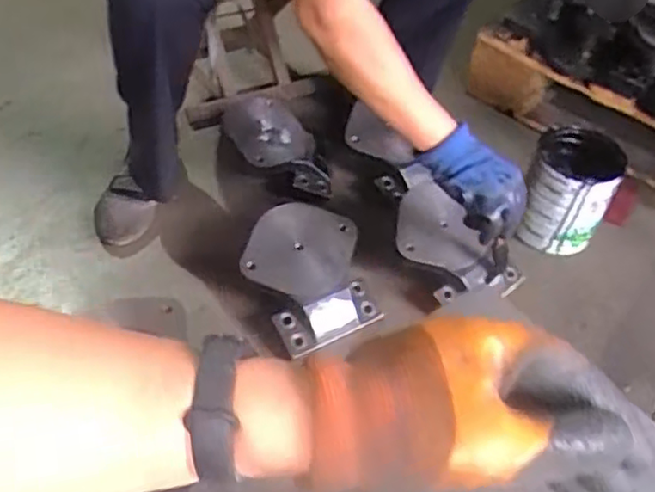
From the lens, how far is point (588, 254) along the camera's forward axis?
1031mm

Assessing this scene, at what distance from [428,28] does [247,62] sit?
365 millimetres

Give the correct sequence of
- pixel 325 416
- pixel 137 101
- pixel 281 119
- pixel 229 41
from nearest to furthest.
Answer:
pixel 325 416 → pixel 137 101 → pixel 281 119 → pixel 229 41

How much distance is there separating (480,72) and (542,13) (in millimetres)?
167

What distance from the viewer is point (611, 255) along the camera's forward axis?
1.028 metres

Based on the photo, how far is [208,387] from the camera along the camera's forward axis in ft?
0.852

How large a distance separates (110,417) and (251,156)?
800mm

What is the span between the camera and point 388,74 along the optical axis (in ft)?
2.497

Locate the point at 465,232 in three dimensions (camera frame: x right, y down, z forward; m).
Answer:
(0.191, -0.018, 0.921)

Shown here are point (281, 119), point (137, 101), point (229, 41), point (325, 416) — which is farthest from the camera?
point (229, 41)

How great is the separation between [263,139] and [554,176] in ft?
1.437

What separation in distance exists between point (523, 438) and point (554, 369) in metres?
0.039

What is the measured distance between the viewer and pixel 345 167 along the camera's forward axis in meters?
1.131

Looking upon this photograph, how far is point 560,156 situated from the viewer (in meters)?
1.001

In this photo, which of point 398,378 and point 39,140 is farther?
point 39,140

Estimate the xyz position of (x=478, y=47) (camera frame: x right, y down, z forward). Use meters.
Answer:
(0.275, -0.361, 1.216)

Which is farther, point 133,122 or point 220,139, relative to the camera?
point 220,139

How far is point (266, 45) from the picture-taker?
1214 millimetres

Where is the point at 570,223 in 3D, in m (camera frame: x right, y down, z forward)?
(0.356, -0.033, 0.979)

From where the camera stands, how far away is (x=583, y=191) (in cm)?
92.7

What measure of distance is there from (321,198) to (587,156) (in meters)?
0.409

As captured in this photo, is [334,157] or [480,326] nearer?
[480,326]

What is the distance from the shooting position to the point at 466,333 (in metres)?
0.279
